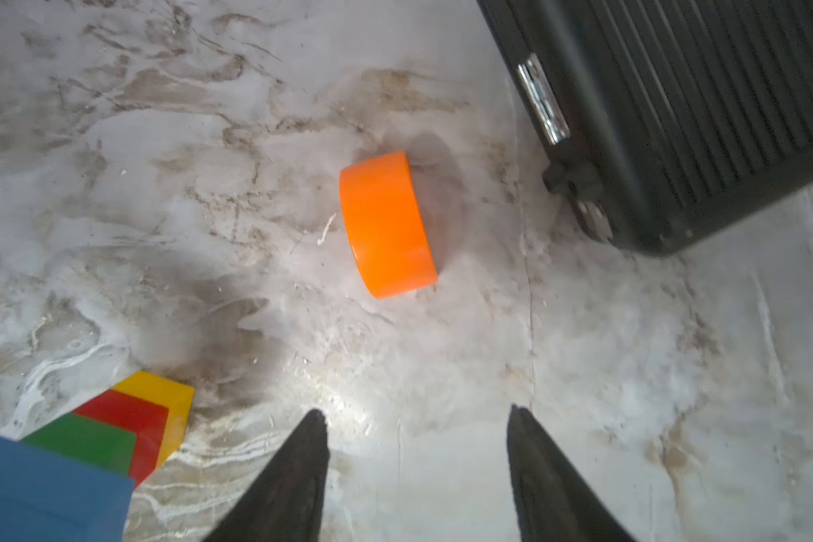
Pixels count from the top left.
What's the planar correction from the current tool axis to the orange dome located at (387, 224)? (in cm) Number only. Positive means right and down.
(-1.5, -2.3)
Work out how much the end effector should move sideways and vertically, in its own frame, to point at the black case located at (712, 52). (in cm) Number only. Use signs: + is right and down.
(9.4, -8.4)
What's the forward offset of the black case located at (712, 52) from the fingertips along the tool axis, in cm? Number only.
6.4
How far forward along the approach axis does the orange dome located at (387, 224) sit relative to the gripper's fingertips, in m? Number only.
0.069
